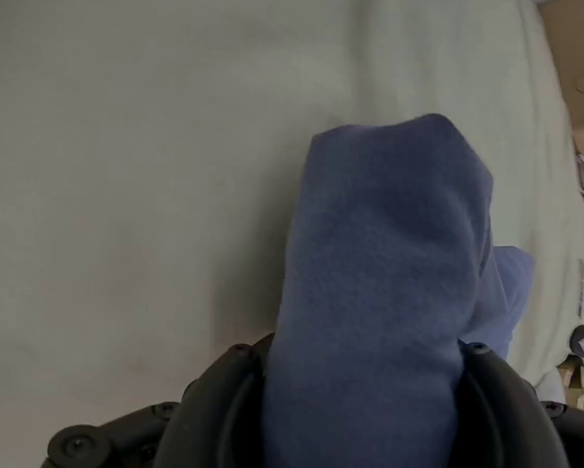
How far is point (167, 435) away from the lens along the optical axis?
58mm

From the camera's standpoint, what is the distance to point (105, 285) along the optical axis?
0.102m

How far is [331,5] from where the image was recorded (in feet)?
0.464

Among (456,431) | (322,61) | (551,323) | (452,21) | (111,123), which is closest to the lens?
(456,431)

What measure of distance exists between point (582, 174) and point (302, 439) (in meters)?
1.053

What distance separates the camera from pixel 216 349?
0.120 m

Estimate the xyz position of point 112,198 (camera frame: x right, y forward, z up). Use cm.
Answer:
(-7.0, 10.3, 1.2)

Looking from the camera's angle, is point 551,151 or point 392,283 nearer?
point 392,283

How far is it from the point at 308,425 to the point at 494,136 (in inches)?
11.52

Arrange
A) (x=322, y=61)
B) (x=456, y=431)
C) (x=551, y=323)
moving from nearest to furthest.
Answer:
(x=456, y=431) → (x=322, y=61) → (x=551, y=323)

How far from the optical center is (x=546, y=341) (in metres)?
0.331

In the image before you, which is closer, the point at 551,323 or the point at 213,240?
the point at 213,240

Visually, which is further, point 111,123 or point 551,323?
point 551,323

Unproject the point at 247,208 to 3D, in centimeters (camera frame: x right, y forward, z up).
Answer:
(-1.9, 12.6, 1.1)

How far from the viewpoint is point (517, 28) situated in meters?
0.351

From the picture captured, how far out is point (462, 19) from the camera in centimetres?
22.2

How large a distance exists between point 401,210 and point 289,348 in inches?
2.05

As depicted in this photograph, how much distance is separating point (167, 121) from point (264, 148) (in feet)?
0.144

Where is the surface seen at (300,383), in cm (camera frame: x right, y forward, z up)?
(0.1, 7.6, -4.1)

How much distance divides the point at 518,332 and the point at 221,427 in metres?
0.349

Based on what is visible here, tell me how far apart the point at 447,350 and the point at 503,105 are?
1.039ft

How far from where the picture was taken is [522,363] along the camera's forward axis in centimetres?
27.8

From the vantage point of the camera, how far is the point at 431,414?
0.065m
